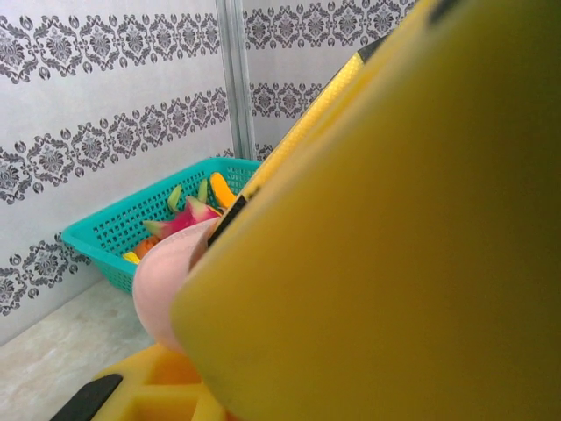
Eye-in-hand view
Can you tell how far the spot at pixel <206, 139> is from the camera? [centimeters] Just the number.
70.8

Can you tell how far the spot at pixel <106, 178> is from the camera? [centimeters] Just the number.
53.5

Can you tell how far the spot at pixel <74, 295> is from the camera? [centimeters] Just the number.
52.2

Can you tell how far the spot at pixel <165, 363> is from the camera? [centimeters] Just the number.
6.9

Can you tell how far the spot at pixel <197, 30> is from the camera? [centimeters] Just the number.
63.0

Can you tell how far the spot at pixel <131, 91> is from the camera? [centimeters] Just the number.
54.3

